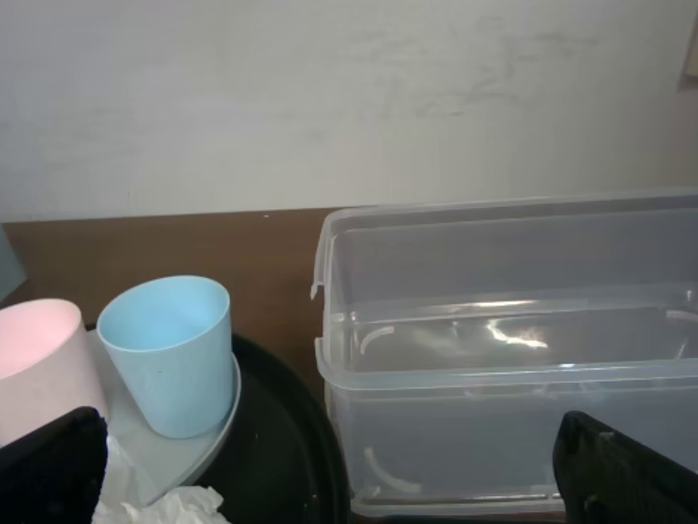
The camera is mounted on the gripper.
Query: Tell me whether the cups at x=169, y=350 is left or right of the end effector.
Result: left
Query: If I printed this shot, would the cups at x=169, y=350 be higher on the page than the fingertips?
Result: yes
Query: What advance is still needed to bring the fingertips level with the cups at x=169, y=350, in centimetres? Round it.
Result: 14
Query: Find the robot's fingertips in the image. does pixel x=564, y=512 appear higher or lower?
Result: lower
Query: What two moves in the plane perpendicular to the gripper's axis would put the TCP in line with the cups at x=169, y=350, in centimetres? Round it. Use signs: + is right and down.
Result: (-8, 8)
